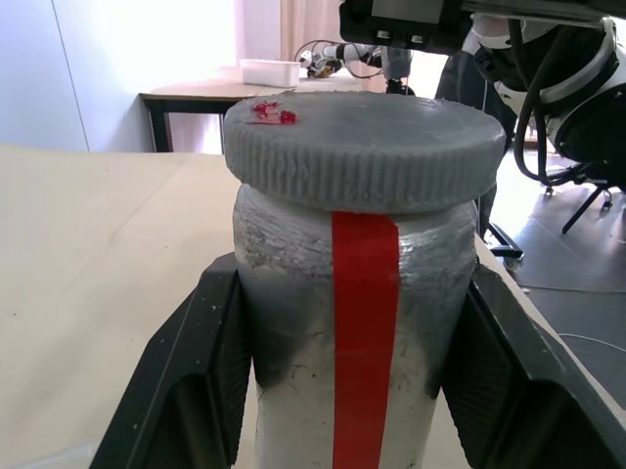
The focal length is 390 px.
Operator: What depth does the camera see the spot at x=289, y=300 at (millimeters)?
Robot: 64 millimetres
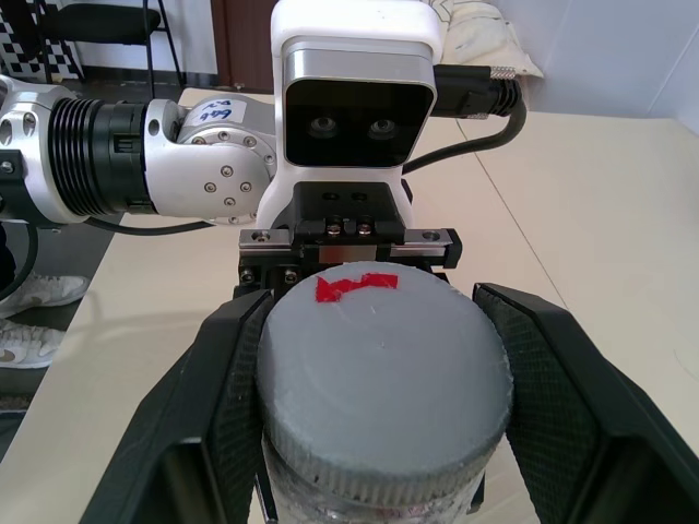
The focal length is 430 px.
Operator: What depth does the camera see the spot at x=643, y=94 at (millimeters)?
Robot: 792 millimetres
